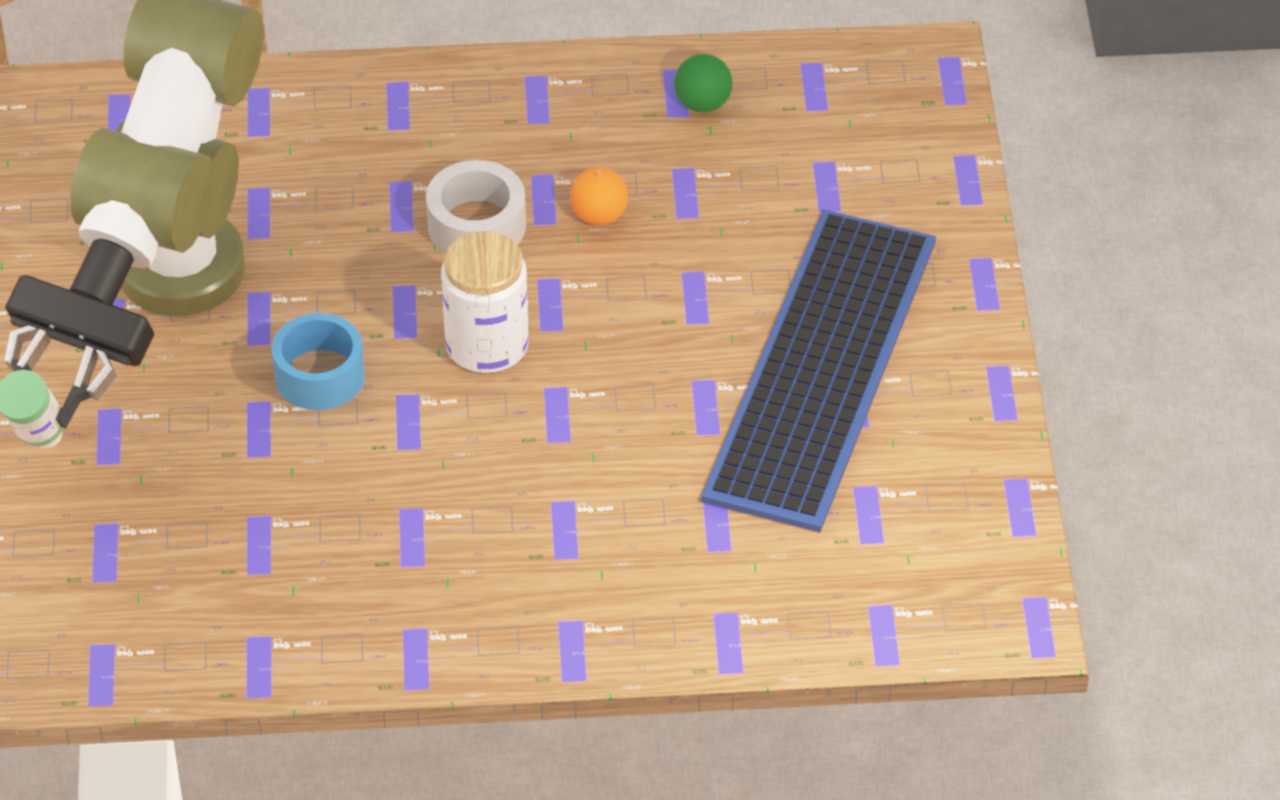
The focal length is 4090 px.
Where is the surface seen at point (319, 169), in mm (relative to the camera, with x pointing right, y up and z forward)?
(-359, 258, 4571)

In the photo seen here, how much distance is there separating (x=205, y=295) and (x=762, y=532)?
671 mm

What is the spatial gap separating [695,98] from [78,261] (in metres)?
0.71

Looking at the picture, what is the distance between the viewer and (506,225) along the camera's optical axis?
445.3 centimetres

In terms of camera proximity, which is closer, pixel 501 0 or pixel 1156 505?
pixel 1156 505

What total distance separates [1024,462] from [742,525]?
0.31 m

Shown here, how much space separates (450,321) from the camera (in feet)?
14.21

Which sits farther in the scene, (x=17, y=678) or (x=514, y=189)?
(x=514, y=189)

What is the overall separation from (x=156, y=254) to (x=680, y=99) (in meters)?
0.63

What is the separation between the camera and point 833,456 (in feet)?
14.01

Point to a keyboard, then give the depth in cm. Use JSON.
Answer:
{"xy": [819, 371], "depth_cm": 434.9}

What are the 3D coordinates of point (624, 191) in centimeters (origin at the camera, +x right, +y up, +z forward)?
(-1.7, 22.9, 448.8)

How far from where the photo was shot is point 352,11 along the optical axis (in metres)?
5.95

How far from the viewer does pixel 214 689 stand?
409.5 centimetres

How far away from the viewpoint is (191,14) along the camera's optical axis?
428.0 cm

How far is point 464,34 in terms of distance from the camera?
5922 millimetres

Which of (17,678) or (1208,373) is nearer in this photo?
(17,678)

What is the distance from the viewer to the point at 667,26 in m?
5.93
